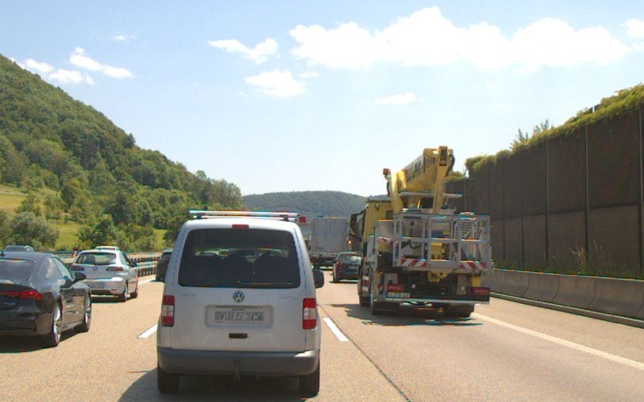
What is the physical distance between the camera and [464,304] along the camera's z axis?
24.6 m

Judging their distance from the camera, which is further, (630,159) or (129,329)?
(630,159)

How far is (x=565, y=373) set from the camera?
13.2 metres

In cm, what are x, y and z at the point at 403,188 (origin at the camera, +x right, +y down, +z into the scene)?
(223, -33, 2840)

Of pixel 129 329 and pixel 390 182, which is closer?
pixel 129 329

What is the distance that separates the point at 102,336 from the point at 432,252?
7.84 meters

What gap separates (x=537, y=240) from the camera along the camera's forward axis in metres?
41.0

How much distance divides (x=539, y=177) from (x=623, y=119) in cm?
977

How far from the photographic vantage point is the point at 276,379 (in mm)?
10569

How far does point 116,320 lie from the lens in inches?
858

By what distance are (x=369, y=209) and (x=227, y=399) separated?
18960 mm

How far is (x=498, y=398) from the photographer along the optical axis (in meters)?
10.8

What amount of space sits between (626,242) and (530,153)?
11715 mm

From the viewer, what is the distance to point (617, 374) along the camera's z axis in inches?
519

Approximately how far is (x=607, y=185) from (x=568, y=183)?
424 cm

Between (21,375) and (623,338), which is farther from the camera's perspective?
(623,338)

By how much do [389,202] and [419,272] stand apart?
9.69 ft

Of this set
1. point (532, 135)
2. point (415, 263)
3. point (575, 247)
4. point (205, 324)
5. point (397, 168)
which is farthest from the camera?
point (532, 135)

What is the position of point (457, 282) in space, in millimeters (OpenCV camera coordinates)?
(3173, 1834, 24498)

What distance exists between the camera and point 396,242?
23458mm

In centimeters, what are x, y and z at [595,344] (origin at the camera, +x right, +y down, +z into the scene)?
(465, 234, 1774)

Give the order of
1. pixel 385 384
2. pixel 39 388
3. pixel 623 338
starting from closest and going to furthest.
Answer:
pixel 39 388, pixel 385 384, pixel 623 338

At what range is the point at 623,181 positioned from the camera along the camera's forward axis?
3095 centimetres
